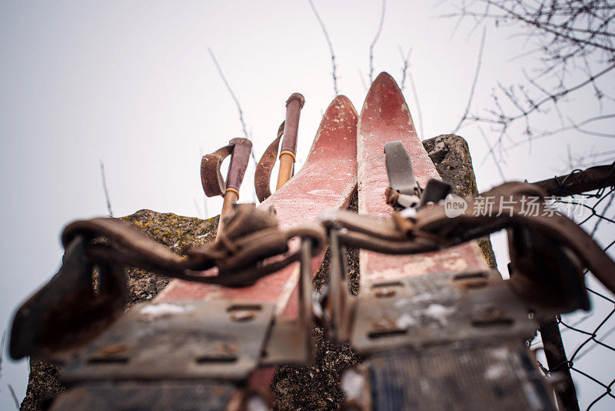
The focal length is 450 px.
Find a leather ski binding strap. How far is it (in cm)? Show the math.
Pixel: (131, 248)
Endpoints: (18, 310), (317, 225)
Span in pixels = √((317 − 18)² + (310 − 225)²) = 311 px
Actual span ≈ 13.5 cm
Distance from the camera = focal length × actual span ÷ span in pixels = 450 × 13.5 ÷ 311 = 19.5 cm
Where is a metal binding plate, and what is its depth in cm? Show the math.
Pixel: (177, 342)
Endpoints: (65, 367), (268, 329)
Span in pixels = √((268 − 65)² + (367 − 329)²) = 207 px
Actual span ≈ 8.3 cm
Distance from the camera = focal length × actual span ÷ span in pixels = 450 × 8.3 ÷ 207 = 18.0 cm
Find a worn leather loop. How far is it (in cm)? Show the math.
Pixel: (224, 252)
Endpoints: (64, 245), (320, 248)
Span in pixels = √((320 − 64)² + (248 − 245)²) = 256 px
Actual span ≈ 11.2 cm
Distance from the camera = focal length × actual span ÷ span in pixels = 450 × 11.2 ÷ 256 = 19.7 cm
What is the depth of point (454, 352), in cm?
16.4
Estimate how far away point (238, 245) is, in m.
0.196
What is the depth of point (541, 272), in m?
0.187
